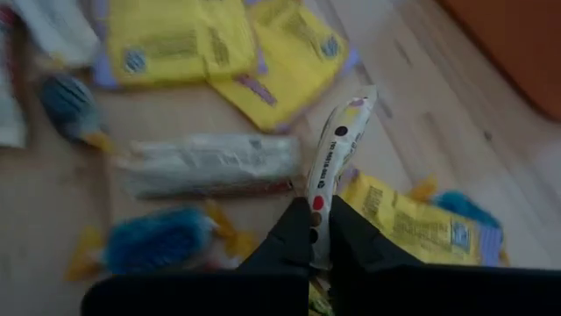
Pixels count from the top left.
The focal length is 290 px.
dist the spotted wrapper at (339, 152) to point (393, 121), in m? 0.081 m
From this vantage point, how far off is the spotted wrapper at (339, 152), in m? 0.097 m
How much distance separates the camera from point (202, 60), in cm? 13.6 cm
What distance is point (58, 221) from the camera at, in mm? 99 mm
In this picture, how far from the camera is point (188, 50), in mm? 136 mm
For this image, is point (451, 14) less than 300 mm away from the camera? yep
